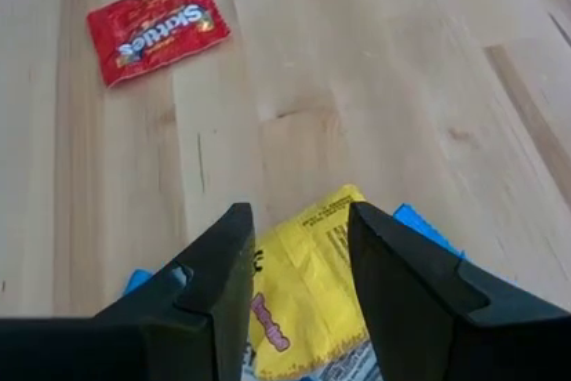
Looking at the gripper, you'd find the red packet at (159,24) off to the left in this shot.
The depth of the yellow packet at (306,319) relative to the red packet at (159,24), from the camera's perspective: closer.
In image terms, the vertical direction the red packet at (159,24) must move to reach the yellow packet at (306,319) is down.
In this picture, the red packet at (159,24) is positioned, with respect to the yellow packet at (306,319), to the left.
